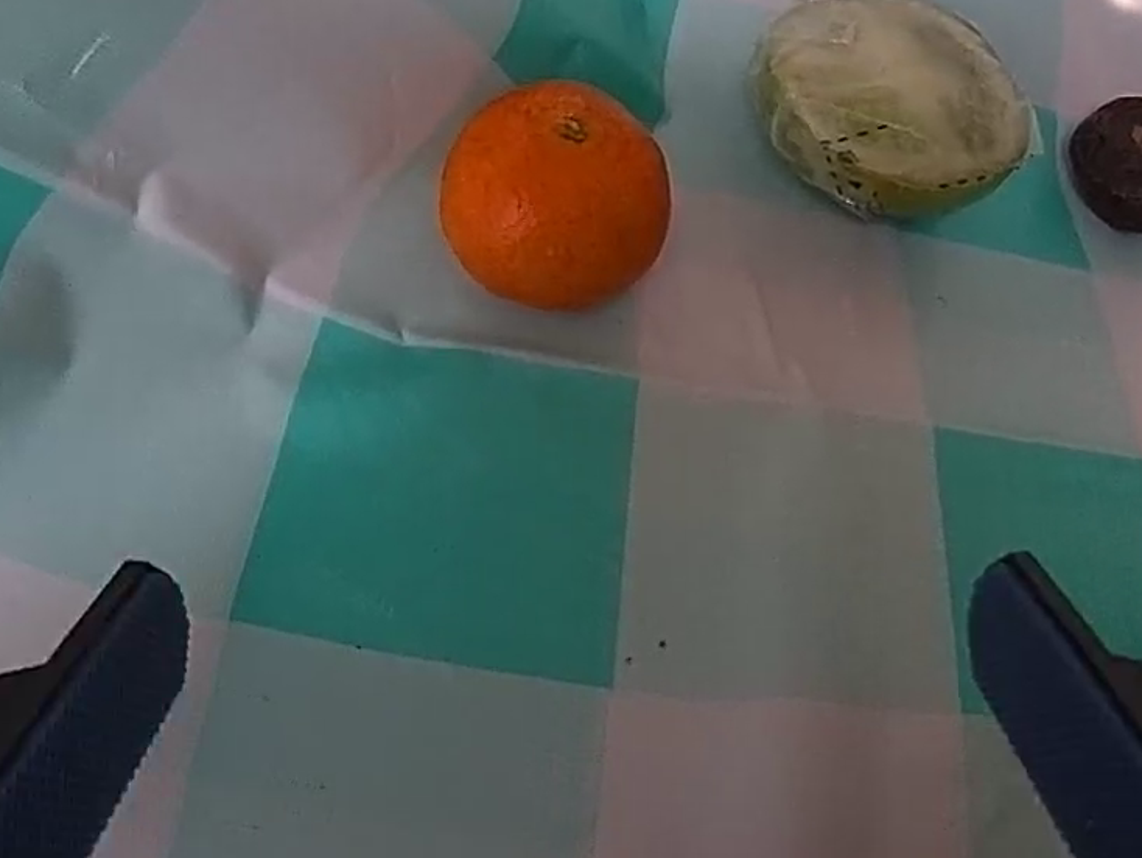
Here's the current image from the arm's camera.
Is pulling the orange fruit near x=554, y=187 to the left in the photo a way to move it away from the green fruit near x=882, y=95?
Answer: Yes
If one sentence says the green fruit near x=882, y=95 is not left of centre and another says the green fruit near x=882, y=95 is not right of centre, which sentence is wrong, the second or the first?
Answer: The second
